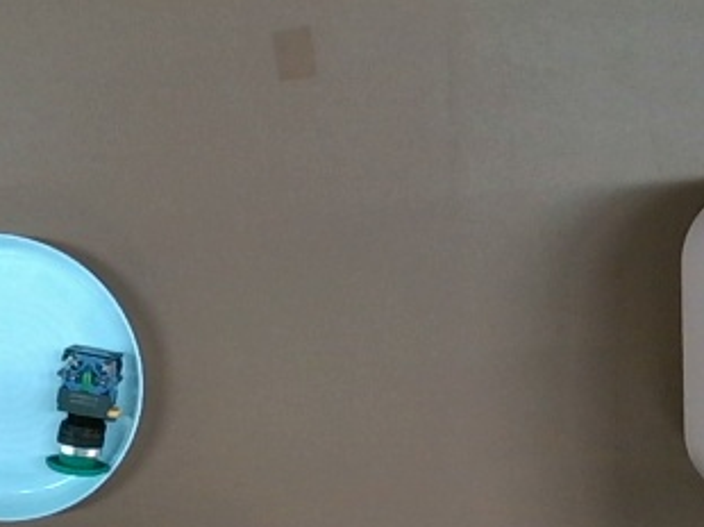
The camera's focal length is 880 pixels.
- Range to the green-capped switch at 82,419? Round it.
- Maybe 52 cm.
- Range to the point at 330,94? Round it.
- Maybe 55 cm.
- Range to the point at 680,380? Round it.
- Maybe 57 cm.
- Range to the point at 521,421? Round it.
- Maybe 57 cm.
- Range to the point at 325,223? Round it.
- Maybe 56 cm.
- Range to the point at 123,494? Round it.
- Maybe 56 cm.
